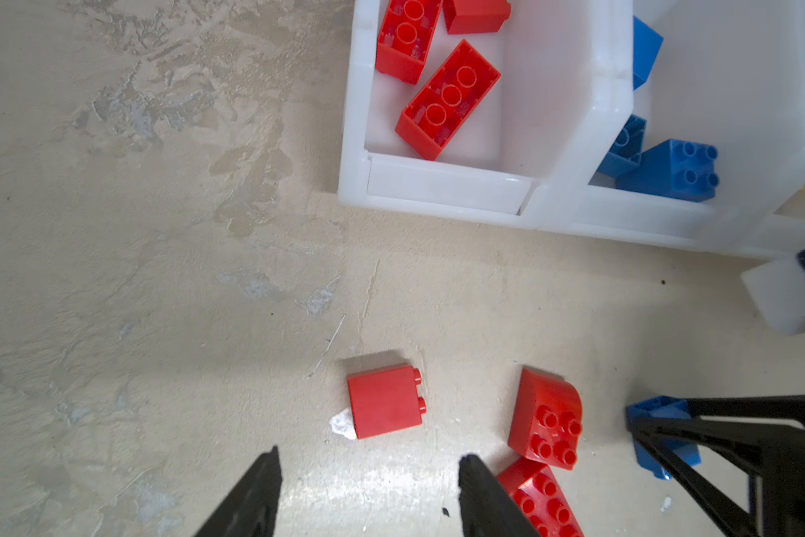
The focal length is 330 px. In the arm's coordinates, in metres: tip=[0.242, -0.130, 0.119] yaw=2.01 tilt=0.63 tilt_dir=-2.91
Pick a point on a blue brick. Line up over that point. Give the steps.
Blue brick: pixel (622, 158)
Spot straight below the gripper: (342, 406)
Offset right in the image ~ 0.177 m
Offset up in the image ~ 0.144 m
Image right, in the arm's axes = (cos(yaw), sin(yaw)) = (cos(2.01), sin(2.01)) = (-0.425, 0.905)
Image up, in the arm's axes = (-sin(yaw), cos(yaw)) = (-0.905, -0.425)
Move = offset right * image right + offset up * image up = 0.177 * (-0.425, 0.905) + 0.144 * (-0.905, -0.425) = (-0.206, 0.099) m
Goal = tip + move = (0.242, -0.130) + (-0.206, 0.099) = (0.036, -0.031) m
Length of the move = sqrt((-0.206)**2 + 0.099**2) = 0.229 m
Lined up before the move (within 0.02 m)? 0.229 >= 0.02, so no
